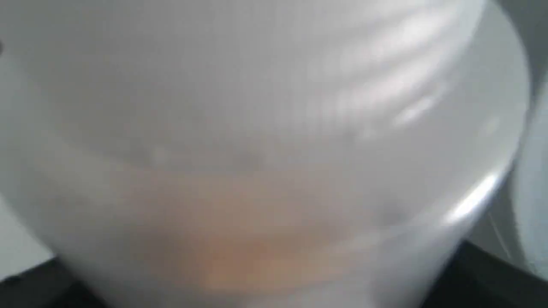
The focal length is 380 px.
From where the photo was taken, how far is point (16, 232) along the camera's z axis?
22.2cm

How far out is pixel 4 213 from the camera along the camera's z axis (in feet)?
0.723

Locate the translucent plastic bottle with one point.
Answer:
(274, 128)
